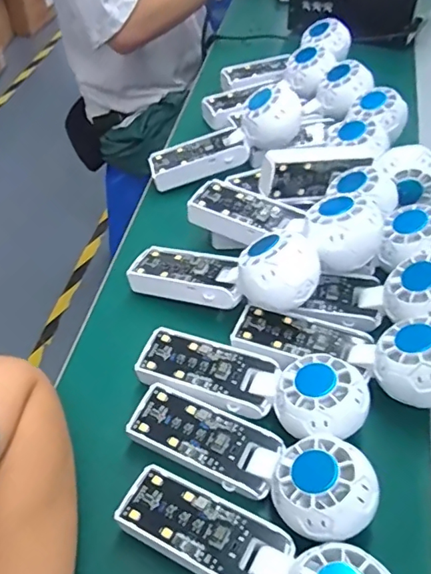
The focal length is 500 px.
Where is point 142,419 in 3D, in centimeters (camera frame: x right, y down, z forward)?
(-5.5, 9.9, 36.4)

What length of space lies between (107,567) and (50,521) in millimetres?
66

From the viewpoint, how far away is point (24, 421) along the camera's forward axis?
11.60 inches

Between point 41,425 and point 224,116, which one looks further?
point 224,116

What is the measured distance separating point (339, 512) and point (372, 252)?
0.21 metres

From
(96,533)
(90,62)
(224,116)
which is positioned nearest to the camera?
(96,533)

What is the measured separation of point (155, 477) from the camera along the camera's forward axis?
33.1cm

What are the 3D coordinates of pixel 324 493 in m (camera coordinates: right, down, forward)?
(0.064, 0.123, 0.293)

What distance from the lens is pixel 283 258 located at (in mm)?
390

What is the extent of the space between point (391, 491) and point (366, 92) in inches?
17.52

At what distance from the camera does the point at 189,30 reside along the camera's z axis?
97.9 centimetres

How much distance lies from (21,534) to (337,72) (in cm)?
58.9

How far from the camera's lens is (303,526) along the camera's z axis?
295 millimetres

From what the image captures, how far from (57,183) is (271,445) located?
65.83 inches

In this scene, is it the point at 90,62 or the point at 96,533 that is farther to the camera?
the point at 90,62

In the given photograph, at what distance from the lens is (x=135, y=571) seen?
31.4 centimetres

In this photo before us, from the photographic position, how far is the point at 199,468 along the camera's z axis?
1.123 feet

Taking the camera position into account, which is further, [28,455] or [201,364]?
[201,364]

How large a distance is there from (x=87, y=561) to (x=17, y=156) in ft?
5.58

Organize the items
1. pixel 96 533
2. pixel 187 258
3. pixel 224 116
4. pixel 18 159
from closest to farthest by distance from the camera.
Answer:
pixel 96 533
pixel 187 258
pixel 224 116
pixel 18 159

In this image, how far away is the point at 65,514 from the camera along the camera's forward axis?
0.940 ft

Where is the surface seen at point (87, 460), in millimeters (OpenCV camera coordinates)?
(-98, 132, 364)

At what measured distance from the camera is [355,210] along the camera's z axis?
41.6cm
